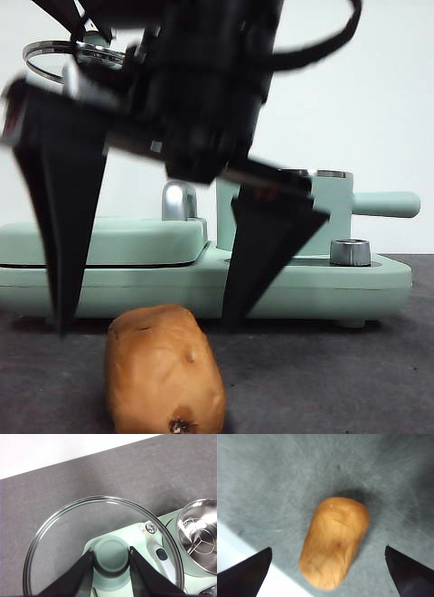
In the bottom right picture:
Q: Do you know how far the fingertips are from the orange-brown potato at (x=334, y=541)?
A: 1.4 cm.
